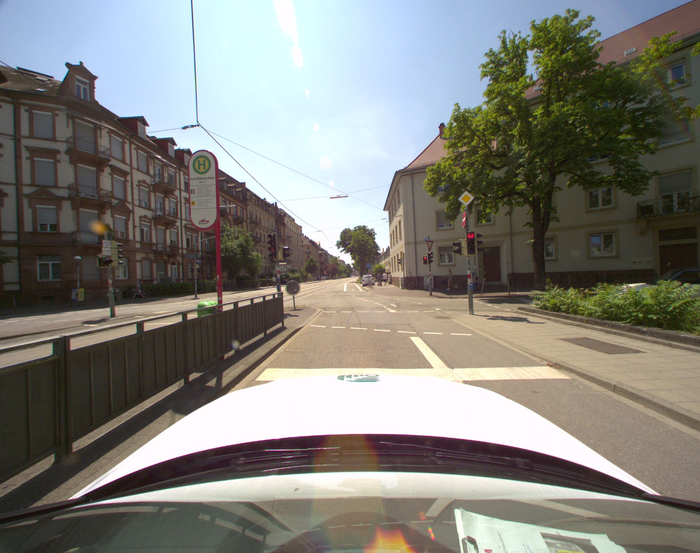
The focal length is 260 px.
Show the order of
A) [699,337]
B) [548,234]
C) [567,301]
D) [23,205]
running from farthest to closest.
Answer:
[23,205]
[548,234]
[567,301]
[699,337]

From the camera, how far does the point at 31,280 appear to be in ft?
65.3

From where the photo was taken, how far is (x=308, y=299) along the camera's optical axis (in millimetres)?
17343

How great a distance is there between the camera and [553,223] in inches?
721

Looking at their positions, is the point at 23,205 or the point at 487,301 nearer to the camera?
the point at 487,301

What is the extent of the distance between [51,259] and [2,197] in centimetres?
512

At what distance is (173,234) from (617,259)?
41140mm

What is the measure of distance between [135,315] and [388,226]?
94.2ft

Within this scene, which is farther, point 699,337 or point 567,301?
point 567,301

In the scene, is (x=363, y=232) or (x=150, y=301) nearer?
(x=150, y=301)

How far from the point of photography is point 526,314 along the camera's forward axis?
8.90m

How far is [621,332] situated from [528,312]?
324 centimetres

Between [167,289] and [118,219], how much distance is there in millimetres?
7455

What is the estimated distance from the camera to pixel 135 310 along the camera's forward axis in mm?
14309

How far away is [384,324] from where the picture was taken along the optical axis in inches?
327

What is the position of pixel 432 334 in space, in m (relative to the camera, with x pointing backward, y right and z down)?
(-6.80, 2.02, 1.52)

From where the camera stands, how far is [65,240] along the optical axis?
20.7 meters

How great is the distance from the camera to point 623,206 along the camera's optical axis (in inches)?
636

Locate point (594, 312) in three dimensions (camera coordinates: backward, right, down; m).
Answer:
(-6.76, 6.19, 0.95)

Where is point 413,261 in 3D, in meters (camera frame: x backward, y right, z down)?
(-23.07, 5.11, -1.20)

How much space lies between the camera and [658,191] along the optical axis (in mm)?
15187

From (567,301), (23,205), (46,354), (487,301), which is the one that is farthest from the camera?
(23,205)

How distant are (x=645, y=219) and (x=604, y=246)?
242 centimetres
